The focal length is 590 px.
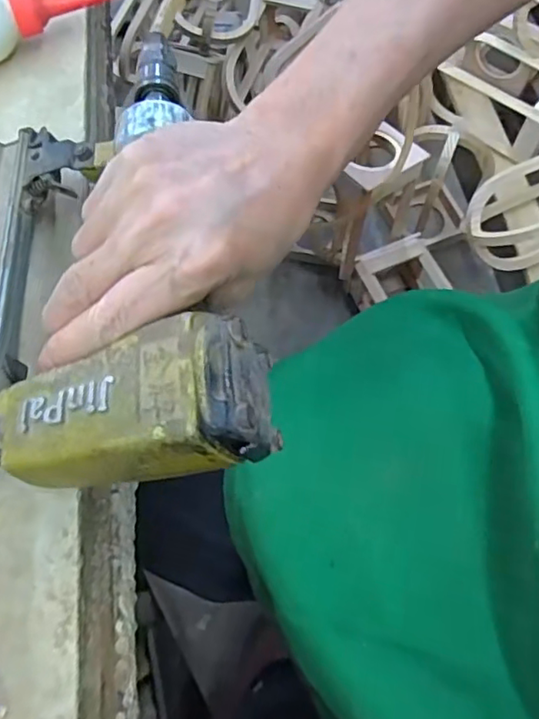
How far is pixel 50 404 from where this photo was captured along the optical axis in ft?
0.70

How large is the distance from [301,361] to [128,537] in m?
0.15

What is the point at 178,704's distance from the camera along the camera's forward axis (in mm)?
957

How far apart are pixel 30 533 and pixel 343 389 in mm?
184

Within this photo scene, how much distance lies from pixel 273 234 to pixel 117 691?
20.7 cm

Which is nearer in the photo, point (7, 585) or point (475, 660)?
point (7, 585)

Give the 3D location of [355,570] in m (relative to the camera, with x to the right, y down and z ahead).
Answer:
(0.045, 0.107, 0.337)

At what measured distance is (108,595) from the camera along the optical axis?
0.29 meters

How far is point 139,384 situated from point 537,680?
10.06 inches

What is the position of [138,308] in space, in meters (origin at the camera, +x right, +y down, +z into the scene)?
(-0.048, -0.020, 0.214)

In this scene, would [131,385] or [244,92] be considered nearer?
[131,385]

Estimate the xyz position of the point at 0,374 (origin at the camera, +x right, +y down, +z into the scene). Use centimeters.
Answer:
(-11.1, 0.4, 24.6)

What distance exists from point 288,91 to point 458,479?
23.4 cm

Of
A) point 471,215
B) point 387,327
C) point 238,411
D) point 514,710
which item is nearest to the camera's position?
point 238,411

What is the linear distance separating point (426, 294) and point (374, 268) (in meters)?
0.55

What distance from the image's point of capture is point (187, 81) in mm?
1064

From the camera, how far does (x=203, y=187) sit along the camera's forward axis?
217mm

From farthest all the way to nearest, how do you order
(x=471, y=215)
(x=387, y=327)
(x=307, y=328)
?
(x=307, y=328) > (x=471, y=215) > (x=387, y=327)

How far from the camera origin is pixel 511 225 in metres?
0.99

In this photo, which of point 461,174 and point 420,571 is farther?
point 461,174

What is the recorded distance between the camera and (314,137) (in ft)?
0.77

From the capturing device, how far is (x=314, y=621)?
12.82 inches

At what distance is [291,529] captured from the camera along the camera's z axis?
1.118 feet
